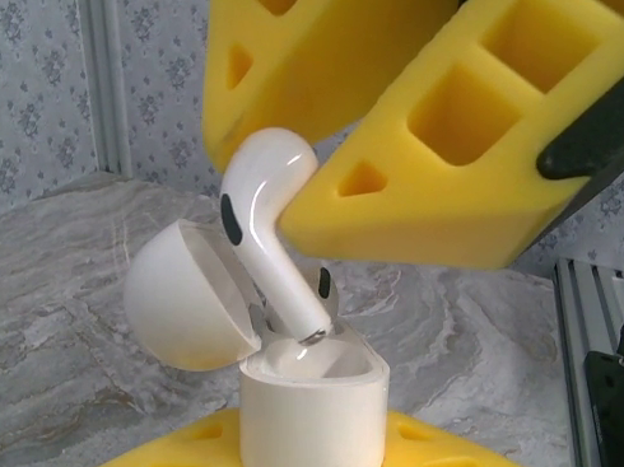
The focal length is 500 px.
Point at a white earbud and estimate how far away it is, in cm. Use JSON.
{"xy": [273, 164], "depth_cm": 7.0}
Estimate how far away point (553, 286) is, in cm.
61.7
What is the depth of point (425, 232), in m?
0.066
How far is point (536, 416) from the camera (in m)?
0.426
